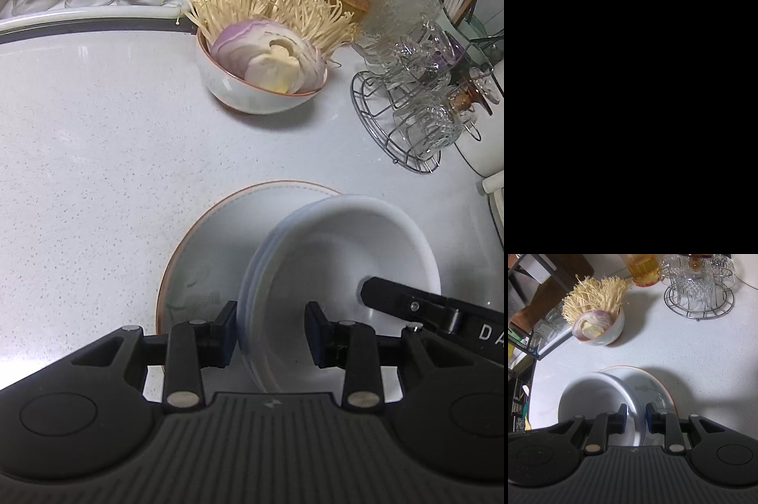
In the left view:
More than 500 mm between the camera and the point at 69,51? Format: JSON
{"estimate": false}
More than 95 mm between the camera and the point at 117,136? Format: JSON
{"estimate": true}
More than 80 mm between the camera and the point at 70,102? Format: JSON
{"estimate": true}
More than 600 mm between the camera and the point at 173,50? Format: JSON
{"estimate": false}
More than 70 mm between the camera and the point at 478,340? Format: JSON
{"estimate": true}
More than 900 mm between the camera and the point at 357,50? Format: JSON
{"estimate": false}
